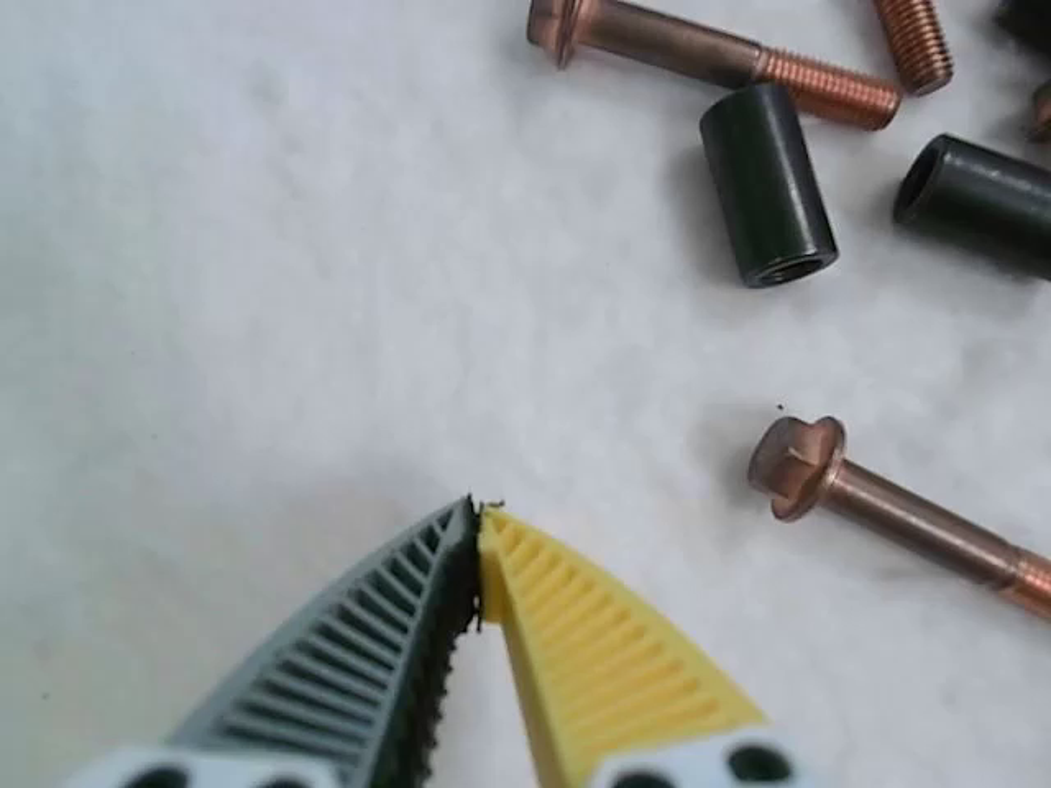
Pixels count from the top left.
How far from the camera would you say the sleeve is in inches? Return JSON. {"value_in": 5}
Estimate depth: the bolt. I need it in inches. Return JSON. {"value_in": 5}
